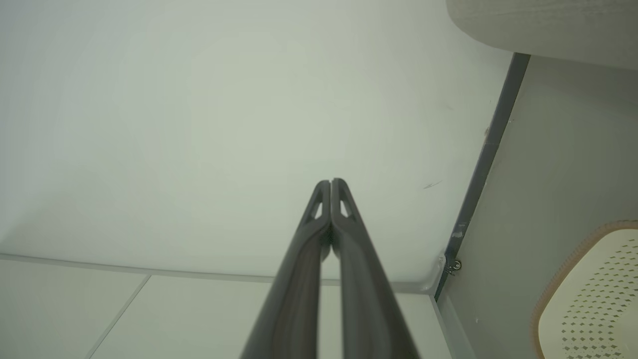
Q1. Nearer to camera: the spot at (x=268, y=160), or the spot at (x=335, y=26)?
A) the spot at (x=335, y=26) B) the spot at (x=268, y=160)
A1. A

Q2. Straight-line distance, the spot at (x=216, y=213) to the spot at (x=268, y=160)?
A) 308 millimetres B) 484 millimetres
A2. A

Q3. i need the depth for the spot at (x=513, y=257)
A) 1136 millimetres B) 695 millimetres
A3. B

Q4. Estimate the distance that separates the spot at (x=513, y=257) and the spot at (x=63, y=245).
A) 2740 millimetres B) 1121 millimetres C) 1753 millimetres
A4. C

